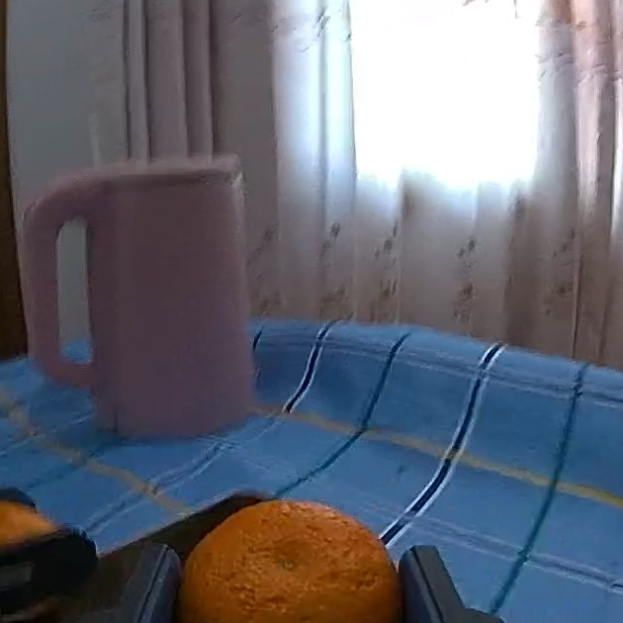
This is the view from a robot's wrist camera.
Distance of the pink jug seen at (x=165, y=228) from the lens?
42.7 cm, roughly.

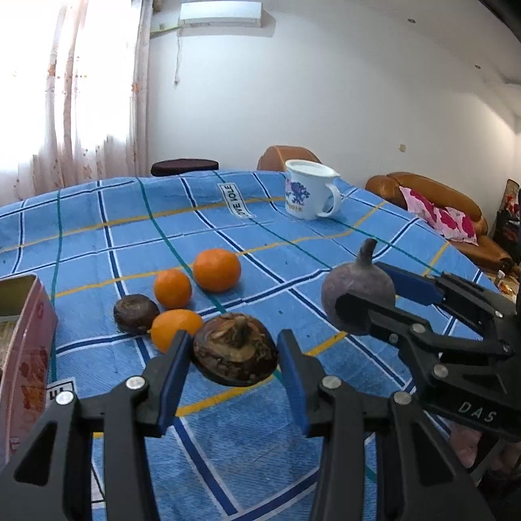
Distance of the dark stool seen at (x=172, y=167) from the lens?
188.3 cm, roughly.

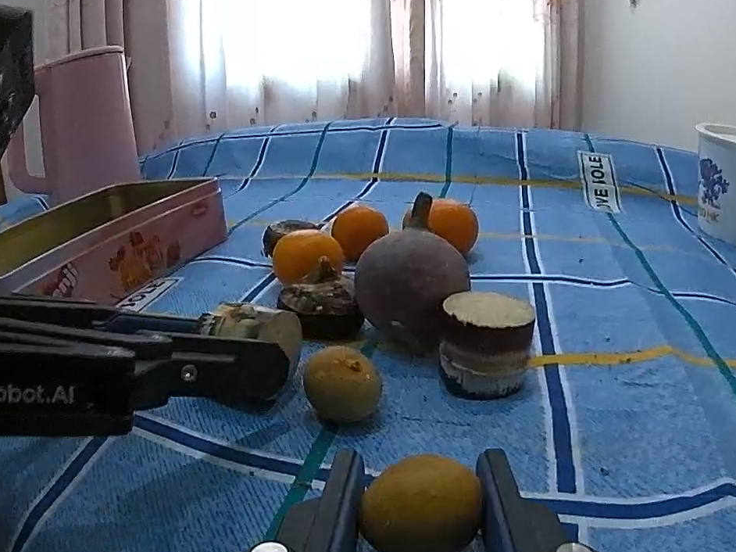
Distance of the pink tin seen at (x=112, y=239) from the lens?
24.1 cm, roughly.

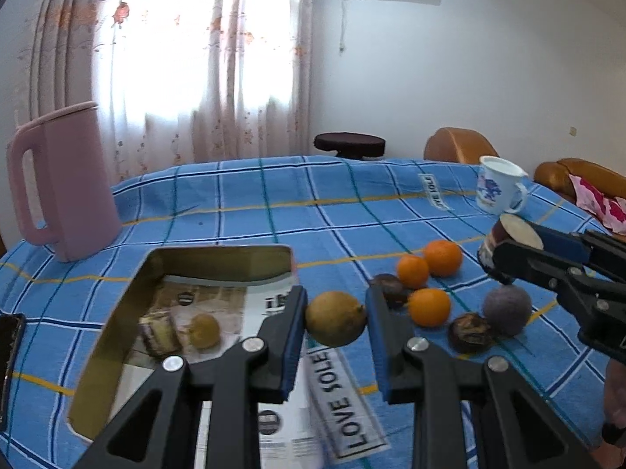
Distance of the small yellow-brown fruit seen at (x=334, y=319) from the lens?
10.1 cm, roughly.

